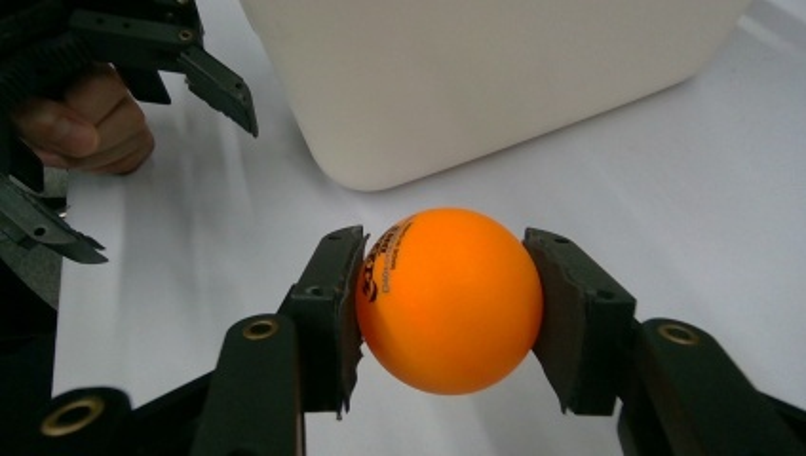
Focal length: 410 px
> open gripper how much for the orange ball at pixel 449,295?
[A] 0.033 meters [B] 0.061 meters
[A]
